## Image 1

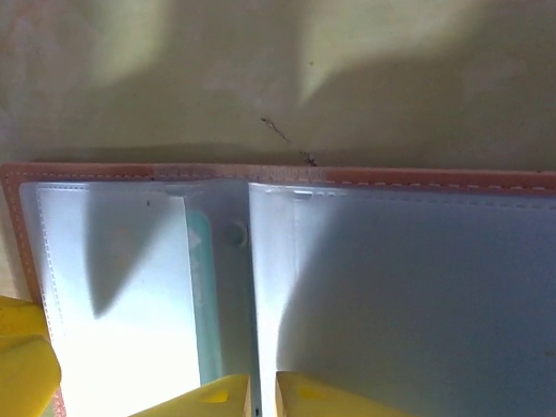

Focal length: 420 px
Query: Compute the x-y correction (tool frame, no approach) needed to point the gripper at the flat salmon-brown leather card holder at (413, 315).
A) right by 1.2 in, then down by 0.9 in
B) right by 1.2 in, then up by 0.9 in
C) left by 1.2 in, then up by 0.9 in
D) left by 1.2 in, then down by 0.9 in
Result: B) right by 1.2 in, then up by 0.9 in
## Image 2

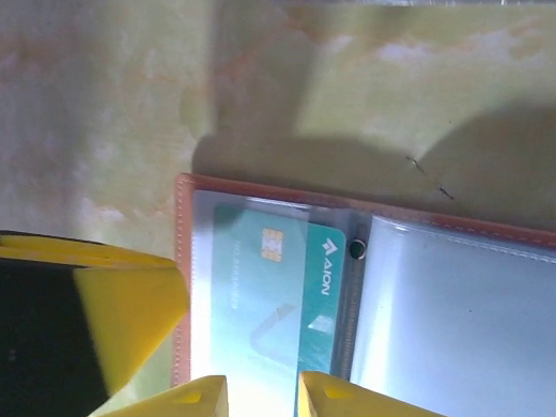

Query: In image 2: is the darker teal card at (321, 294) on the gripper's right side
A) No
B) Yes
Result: B) Yes
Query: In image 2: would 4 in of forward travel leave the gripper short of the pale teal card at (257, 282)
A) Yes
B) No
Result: B) No
